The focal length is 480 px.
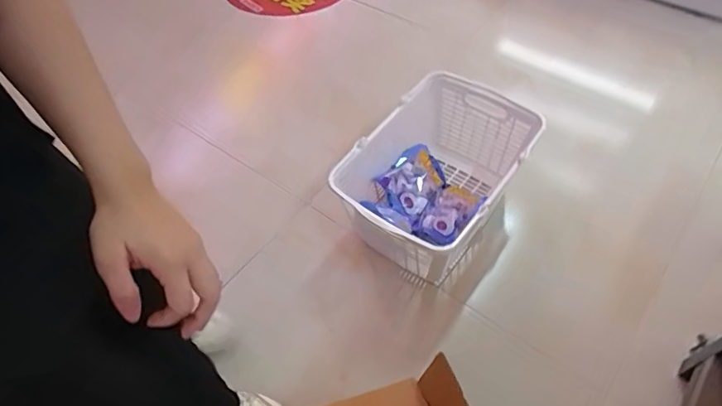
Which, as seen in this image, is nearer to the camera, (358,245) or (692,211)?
(358,245)

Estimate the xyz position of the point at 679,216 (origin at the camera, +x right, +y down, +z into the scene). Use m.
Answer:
(1.118, 0.048, 1.700)

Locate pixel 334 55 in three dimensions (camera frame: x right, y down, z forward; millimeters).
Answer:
(-91, -516, 1689)

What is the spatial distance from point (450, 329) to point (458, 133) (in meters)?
0.482

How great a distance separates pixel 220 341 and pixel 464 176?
2.243 feet

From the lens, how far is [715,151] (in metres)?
1.645

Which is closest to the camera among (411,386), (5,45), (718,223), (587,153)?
(5,45)

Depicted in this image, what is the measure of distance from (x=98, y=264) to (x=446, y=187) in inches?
35.13

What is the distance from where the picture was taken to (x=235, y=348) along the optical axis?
3.164 ft

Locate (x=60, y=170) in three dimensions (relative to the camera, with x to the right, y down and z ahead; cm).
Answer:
(-33.5, -3.6, 53.9)

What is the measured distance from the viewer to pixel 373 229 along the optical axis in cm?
113.1

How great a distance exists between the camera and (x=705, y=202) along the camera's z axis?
1.621 m

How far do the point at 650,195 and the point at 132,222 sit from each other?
191.0 cm

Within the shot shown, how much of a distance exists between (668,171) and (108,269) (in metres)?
1.919

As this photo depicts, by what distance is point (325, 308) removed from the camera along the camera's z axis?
105.8 cm

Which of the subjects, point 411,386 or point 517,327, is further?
point 517,327

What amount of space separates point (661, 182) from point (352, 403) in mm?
1568

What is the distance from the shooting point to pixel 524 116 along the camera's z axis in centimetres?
105.4

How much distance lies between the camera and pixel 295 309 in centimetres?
104.3

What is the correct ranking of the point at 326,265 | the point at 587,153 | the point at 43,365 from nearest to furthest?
1. the point at 43,365
2. the point at 326,265
3. the point at 587,153

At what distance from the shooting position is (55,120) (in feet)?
1.266

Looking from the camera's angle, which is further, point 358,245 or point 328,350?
point 358,245

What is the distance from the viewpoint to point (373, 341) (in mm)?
1018
